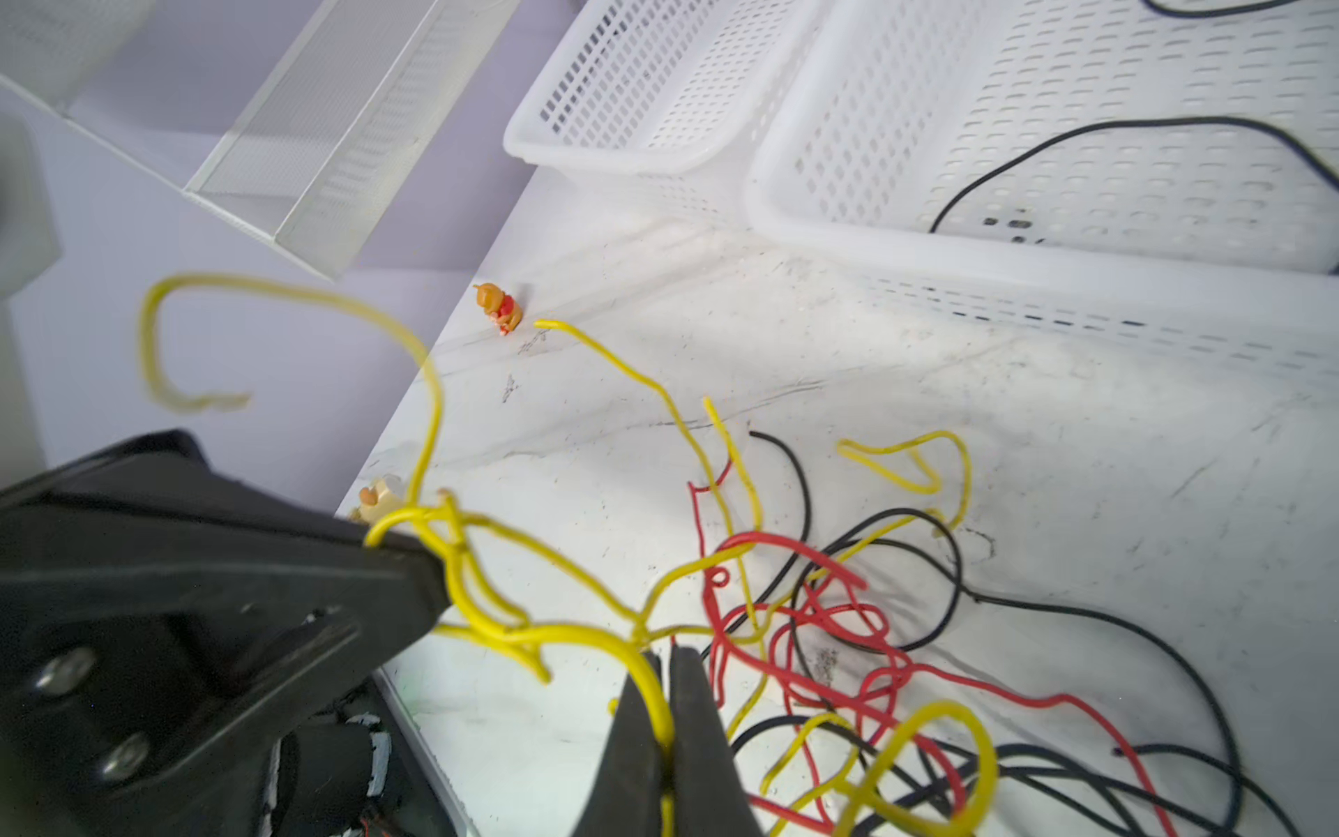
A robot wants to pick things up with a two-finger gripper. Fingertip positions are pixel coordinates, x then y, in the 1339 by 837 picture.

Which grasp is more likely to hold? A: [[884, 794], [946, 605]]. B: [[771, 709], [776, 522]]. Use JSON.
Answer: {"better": "B", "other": "off_balance"}

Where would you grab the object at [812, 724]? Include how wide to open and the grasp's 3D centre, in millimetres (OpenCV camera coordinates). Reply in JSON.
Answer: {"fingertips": [[732, 672], [799, 526]], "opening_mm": 78, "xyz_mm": [55, 95, 247]}

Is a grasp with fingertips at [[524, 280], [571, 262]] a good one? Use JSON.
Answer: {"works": false, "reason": "misses"}

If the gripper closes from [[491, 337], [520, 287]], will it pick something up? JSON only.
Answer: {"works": true}

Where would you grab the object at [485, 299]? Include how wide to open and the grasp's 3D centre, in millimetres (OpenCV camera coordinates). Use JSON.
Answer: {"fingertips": [[488, 346], [517, 279]], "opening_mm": 74, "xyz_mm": [-158, -88, 473]}

